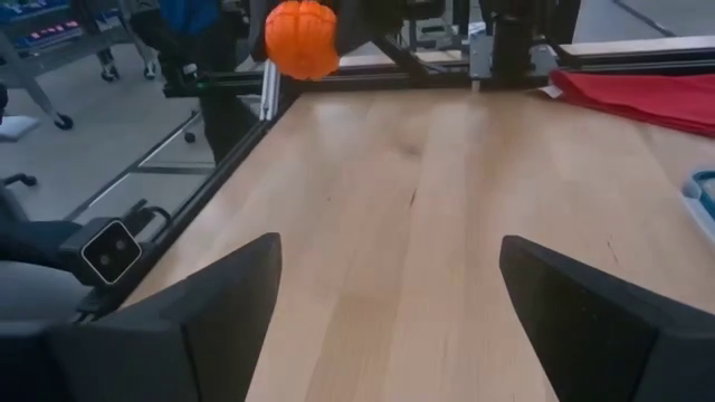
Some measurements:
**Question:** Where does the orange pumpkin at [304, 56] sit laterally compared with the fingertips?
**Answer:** left 4.4 centimeters

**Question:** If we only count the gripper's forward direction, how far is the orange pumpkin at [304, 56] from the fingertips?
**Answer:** 14.8 centimeters

